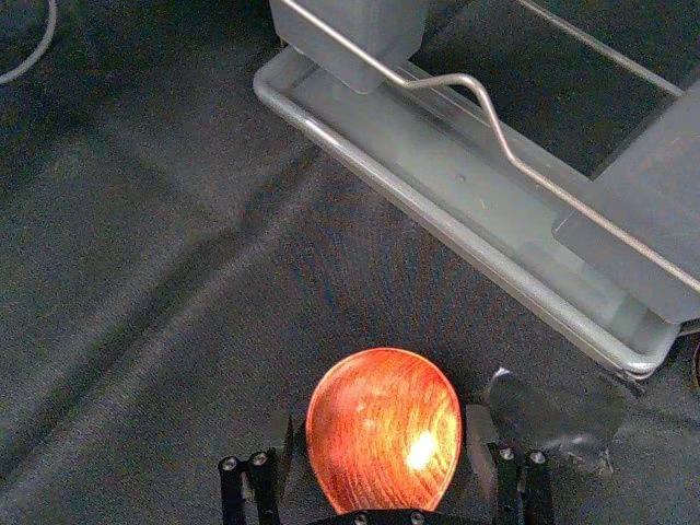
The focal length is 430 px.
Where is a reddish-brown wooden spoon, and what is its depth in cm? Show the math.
Position in the image: (383, 418)
Endpoints: (306, 431), (460, 427)
Size in the image = √((460 - 306)² + (431 - 427)²) = 154 px
Real size ≈ 6.0 cm
Distance = focal length × real size / size in the image = 430 × 6.0 / 154 = 16.8 cm
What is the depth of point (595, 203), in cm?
14.4
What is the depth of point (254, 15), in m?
0.260
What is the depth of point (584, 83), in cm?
24.8
